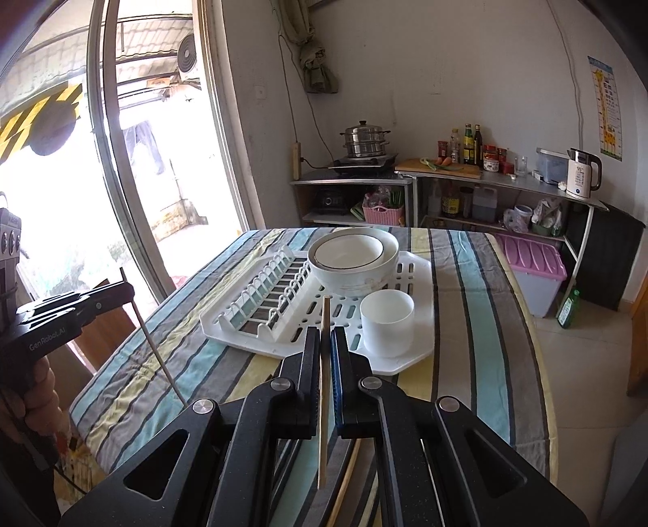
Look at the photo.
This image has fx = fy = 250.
The white cup — how wide is it in reality? No need to be exact. Tell me briefly.
63 mm, roughly.
Report the depth value at the white cup. No need to be exact. Answer in a sentence.
Its depth is about 315 mm.
